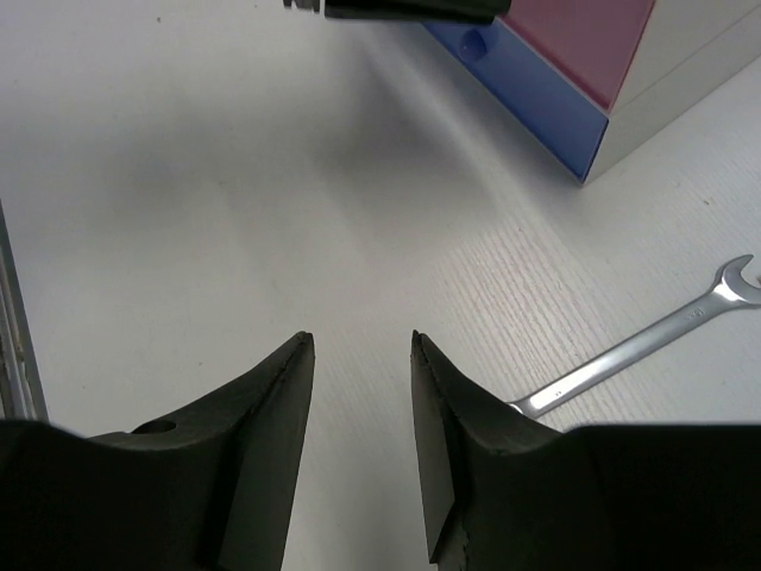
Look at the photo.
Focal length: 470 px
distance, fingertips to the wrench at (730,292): 10 inches
